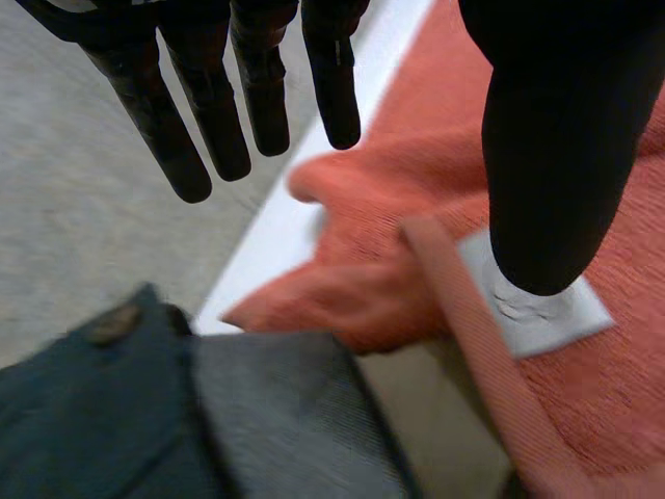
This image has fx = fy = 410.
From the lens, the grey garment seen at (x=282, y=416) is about 0.10 meters away.
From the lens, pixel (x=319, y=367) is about 0.11 meters away.
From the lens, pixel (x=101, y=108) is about 0.50 meters away.
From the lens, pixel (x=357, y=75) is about 0.63 meters away.
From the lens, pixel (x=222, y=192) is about 0.58 meters away.
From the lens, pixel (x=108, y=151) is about 0.50 meters away.
